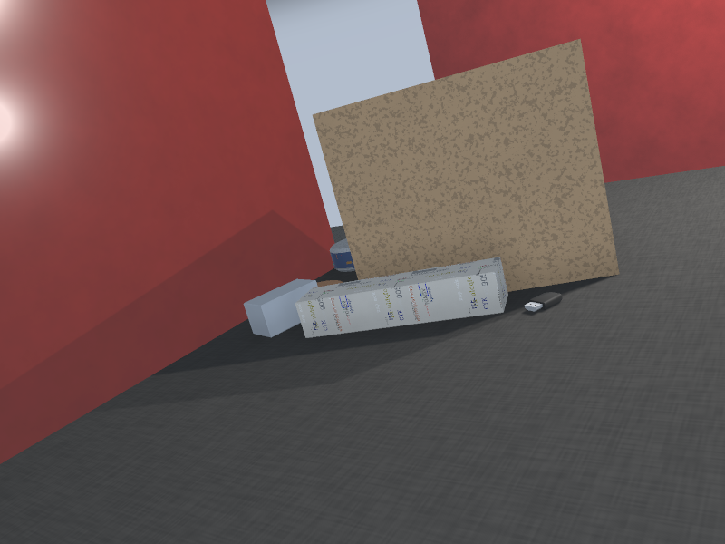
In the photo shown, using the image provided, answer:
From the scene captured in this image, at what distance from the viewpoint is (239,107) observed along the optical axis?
3.867 ft

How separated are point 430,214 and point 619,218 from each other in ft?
0.973

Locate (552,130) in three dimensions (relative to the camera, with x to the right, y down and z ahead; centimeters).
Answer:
(17.5, -13.1, 56.1)

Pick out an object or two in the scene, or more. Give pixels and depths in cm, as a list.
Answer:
- block (277, 308): 68.3 cm
- plug (544, 301): 54.8 cm
- box (405, 298): 59.5 cm

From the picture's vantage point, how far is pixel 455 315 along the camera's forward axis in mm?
585

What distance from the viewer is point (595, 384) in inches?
15.92

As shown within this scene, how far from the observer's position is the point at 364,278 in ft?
2.163

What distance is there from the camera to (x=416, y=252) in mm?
634

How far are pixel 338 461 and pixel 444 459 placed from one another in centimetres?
7.2

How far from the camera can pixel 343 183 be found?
2.073 feet

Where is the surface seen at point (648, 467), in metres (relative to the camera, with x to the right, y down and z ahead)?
(0.147, 0.101, 0.314)

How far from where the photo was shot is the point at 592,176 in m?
0.564

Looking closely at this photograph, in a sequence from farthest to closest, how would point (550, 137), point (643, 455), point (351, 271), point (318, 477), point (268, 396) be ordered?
point (351, 271) → point (550, 137) → point (268, 396) → point (318, 477) → point (643, 455)

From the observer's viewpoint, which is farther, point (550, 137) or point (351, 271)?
point (351, 271)

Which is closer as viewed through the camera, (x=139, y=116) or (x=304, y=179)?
(x=139, y=116)

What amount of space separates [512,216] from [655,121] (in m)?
0.589

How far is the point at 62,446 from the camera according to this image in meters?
0.542

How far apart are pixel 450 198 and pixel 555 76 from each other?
5.74 inches
